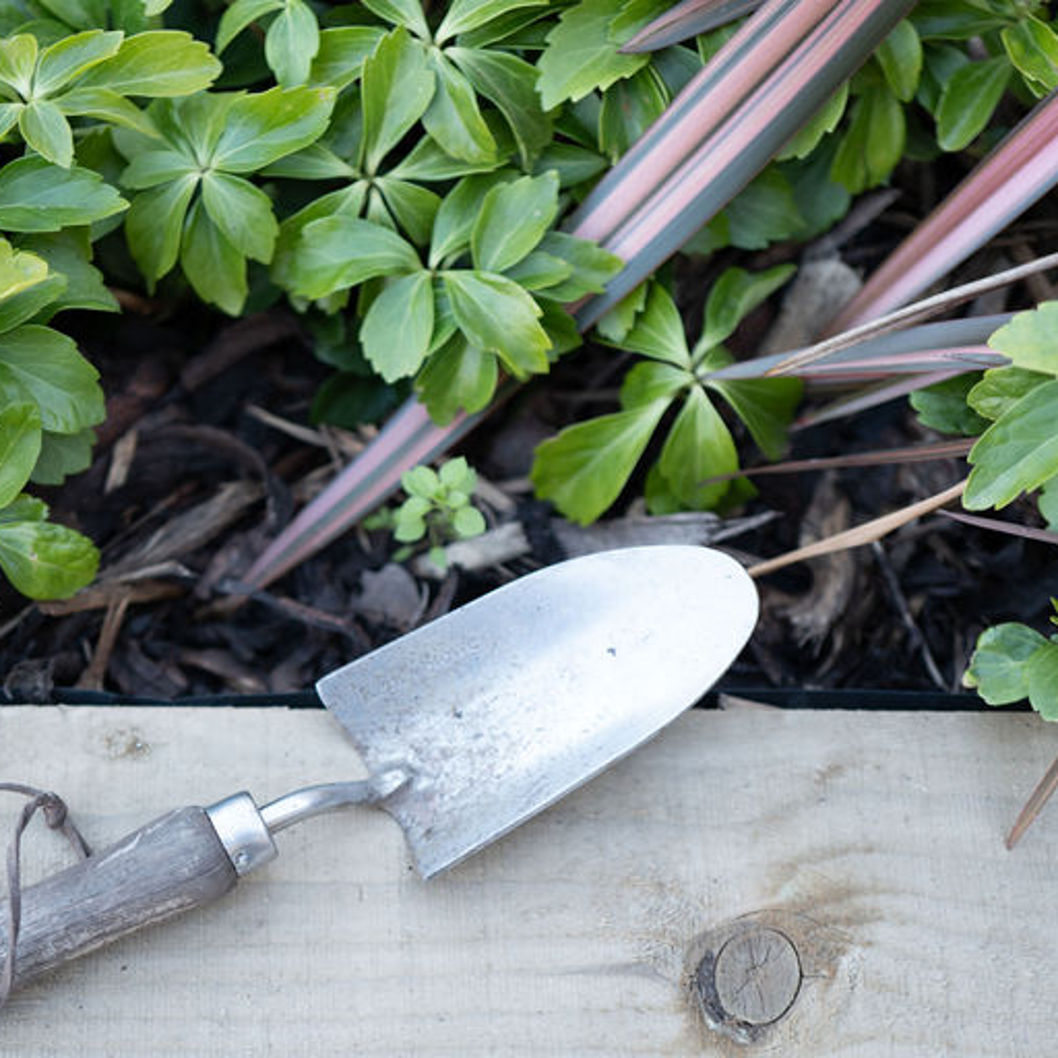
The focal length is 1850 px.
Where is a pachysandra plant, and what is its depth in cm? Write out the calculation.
Location: (676, 393)
Opposite edges: (567, 517), (790, 267)
Size in pixels = sqrt((790 - 567)^2 + (517 - 267)^2) = 335 px
Real size ≈ 11.4 cm
Distance = focal length * real size / size in pixels = 1850 * 11.4 / 335 = 63.0 cm
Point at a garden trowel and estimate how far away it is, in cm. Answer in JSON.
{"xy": [420, 757], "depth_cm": 57.4}
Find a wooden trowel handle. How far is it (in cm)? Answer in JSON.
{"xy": [69, 912], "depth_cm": 53.0}
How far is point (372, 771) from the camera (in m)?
0.573
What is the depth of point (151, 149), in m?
0.590
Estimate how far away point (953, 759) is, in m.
0.576
